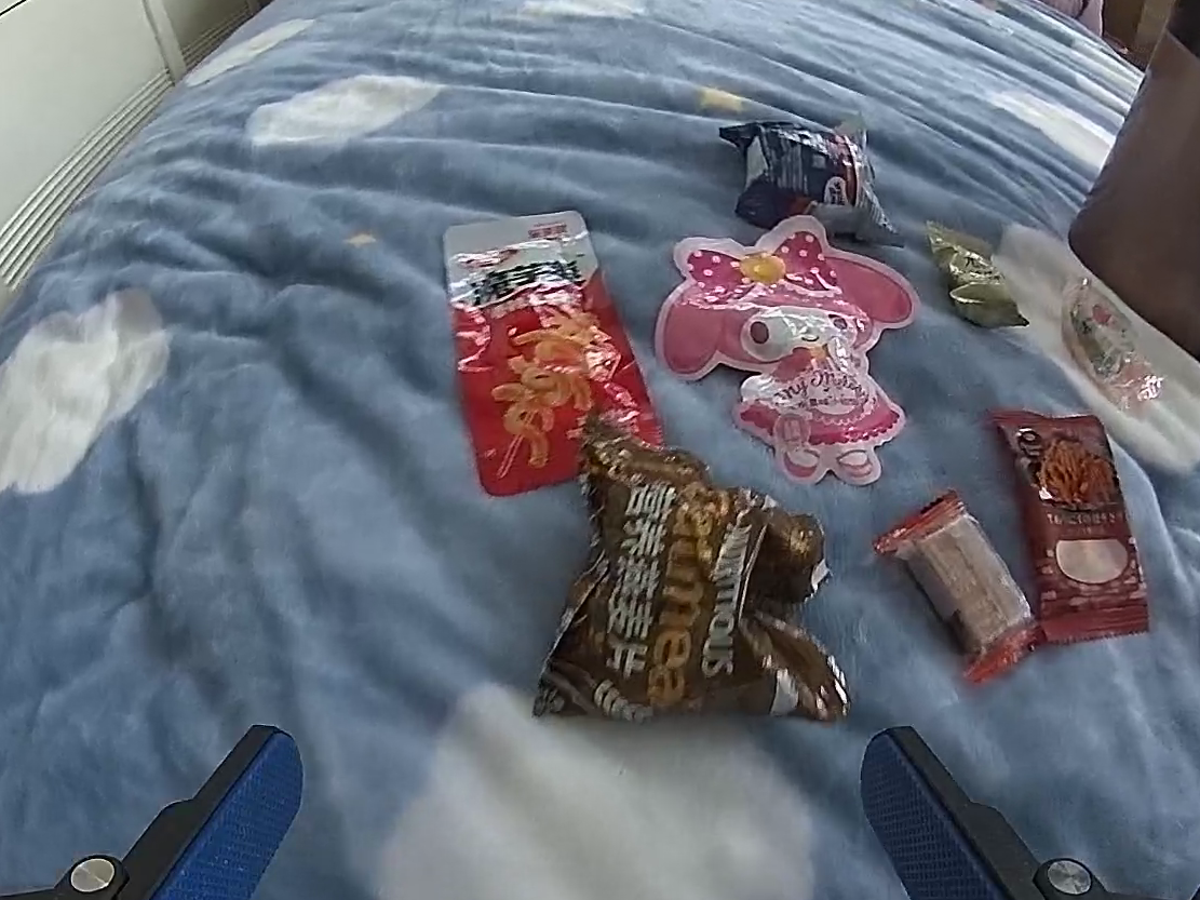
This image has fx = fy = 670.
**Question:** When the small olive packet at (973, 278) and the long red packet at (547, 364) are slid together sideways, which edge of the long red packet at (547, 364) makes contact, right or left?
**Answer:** right

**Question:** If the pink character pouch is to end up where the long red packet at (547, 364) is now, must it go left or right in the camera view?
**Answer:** left

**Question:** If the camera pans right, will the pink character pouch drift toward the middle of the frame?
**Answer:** yes

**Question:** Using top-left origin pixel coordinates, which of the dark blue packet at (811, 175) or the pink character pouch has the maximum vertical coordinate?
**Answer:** the pink character pouch

